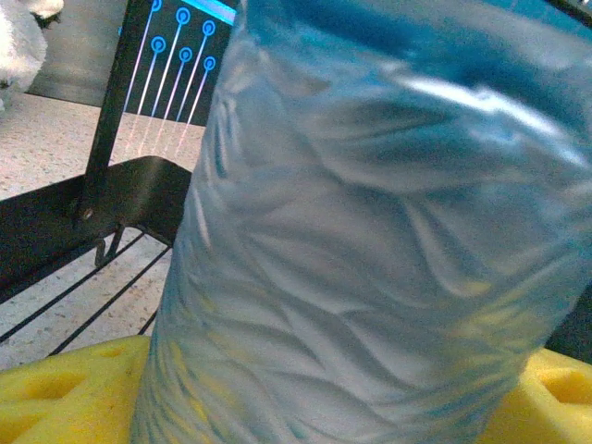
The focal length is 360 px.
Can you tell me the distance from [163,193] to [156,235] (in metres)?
0.030

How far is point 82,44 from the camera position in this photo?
0.356m

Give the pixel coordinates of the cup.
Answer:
[371, 241]

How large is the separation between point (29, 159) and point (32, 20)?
10.2 cm

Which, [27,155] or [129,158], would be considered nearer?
[27,155]

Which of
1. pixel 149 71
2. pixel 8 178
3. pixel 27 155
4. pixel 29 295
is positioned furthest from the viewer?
pixel 149 71

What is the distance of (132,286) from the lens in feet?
0.686

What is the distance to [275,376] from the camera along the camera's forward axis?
6.0 cm

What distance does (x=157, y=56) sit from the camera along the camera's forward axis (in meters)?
0.415

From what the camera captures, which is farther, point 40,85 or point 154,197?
point 40,85

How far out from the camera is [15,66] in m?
0.254

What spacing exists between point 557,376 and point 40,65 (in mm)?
355

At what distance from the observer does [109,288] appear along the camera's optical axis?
0.200 metres

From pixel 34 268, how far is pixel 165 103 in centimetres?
33.0

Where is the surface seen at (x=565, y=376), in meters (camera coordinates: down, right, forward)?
(0.027, 0.047, 0.062)

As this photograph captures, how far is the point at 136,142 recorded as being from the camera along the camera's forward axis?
0.370m

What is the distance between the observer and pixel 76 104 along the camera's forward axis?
380 mm

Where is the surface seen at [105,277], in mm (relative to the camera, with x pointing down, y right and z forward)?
(32, -108, 204)
